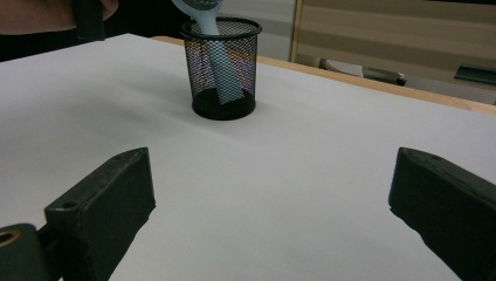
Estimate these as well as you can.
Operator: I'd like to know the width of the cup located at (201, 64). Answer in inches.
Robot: 3.0 in.
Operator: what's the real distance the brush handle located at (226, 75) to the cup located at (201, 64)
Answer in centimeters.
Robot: 2.8 cm.
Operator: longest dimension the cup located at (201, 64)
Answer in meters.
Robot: 0.125 m.
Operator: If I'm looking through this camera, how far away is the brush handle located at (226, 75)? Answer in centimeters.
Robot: 27.4 cm.
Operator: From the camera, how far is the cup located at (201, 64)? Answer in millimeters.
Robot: 269 mm.
